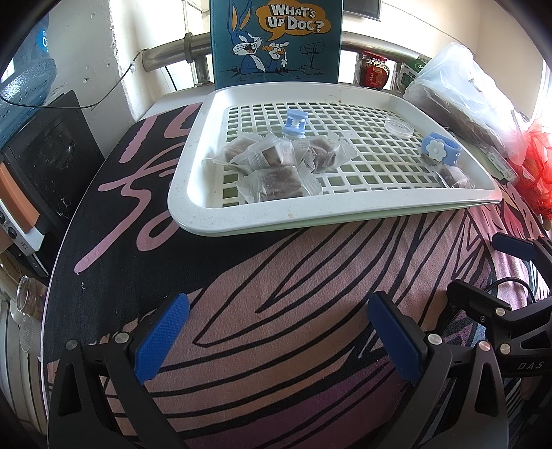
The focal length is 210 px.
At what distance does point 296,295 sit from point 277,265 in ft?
0.073

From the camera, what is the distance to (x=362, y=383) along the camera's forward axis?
84mm

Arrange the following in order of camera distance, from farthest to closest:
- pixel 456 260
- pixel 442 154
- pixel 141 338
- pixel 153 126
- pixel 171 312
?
pixel 153 126 → pixel 442 154 → pixel 456 260 → pixel 171 312 → pixel 141 338

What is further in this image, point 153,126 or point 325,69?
point 325,69

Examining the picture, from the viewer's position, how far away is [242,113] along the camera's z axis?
0.779 ft

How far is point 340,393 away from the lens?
8.1 centimetres

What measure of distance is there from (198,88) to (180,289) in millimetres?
454

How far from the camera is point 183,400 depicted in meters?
0.077

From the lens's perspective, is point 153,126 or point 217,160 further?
point 153,126

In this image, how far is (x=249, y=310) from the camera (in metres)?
0.110

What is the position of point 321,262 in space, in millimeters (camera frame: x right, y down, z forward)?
(27, 19, 128)

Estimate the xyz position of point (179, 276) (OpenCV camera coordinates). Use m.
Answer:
(-0.061, 0.028, 0.121)

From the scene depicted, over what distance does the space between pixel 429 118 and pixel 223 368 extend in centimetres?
37.0

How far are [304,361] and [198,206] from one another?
3.85 inches

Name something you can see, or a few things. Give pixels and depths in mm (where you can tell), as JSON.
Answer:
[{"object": "blue flower band", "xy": [441, 150]}, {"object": "clear round lid", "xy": [399, 126]}, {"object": "tabletop", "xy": [276, 276], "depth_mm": 123}, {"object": "small blue clip", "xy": [295, 124], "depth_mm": 176}, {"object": "white slotted tray", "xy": [241, 221], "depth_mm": 100}]

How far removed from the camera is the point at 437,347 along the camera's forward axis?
5.2 centimetres

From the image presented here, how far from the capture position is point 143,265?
0.124 metres

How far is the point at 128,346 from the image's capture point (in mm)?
57
